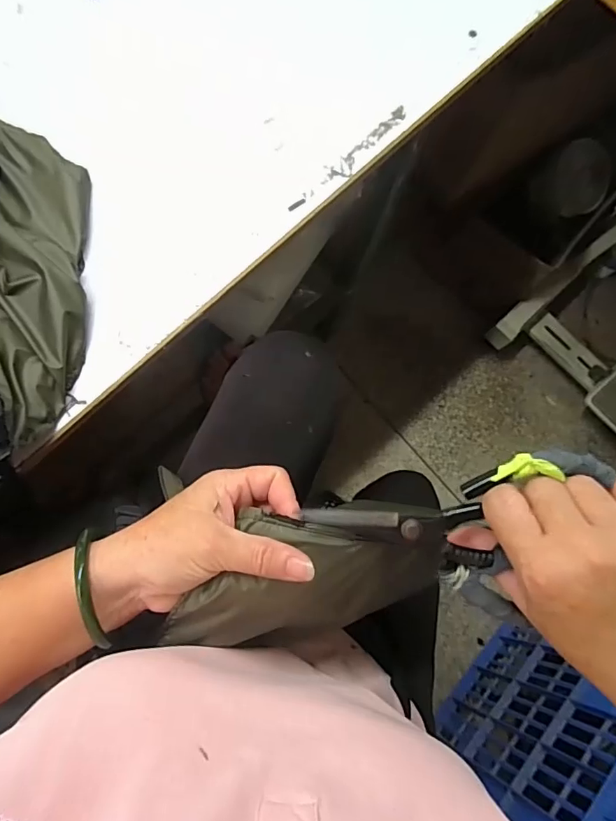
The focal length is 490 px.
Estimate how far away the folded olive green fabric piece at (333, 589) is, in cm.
32.1
